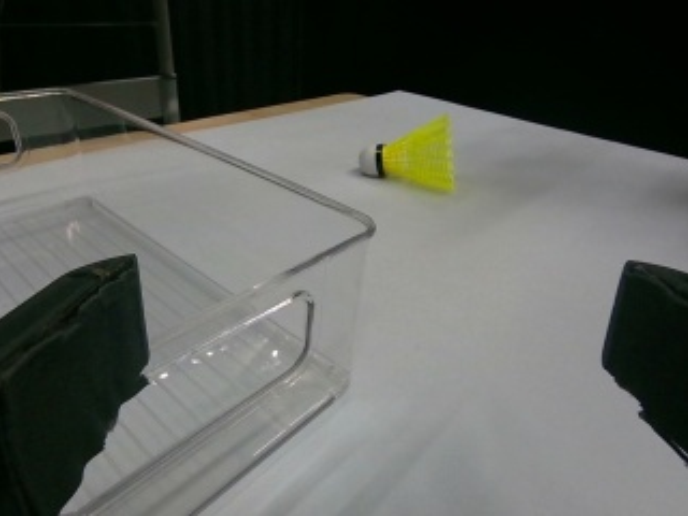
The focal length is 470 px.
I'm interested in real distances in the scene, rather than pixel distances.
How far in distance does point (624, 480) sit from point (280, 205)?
0.172m

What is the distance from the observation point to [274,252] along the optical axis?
0.211m

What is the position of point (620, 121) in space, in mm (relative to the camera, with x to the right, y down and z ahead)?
(447, -221, 765)

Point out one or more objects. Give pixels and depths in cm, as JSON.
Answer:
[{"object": "shuttlecock", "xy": [418, 153], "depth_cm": 39.4}]

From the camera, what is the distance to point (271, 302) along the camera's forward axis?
135mm

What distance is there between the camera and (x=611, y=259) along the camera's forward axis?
32.7 centimetres

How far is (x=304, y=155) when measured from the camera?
45.0 centimetres

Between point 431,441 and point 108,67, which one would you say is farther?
point 108,67

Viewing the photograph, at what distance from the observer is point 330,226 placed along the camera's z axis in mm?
180

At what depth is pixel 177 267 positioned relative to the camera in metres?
0.271

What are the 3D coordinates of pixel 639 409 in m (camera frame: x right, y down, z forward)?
(0.131, 0.068, 0.210)

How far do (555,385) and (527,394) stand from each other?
1.7cm

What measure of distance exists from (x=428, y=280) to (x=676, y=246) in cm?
21.2

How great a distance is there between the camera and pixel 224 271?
249 mm

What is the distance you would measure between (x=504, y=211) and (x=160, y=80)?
1.835 meters

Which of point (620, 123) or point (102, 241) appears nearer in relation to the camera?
point (102, 241)

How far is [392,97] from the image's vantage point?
68.9 cm

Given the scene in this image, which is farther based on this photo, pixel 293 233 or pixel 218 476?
pixel 293 233
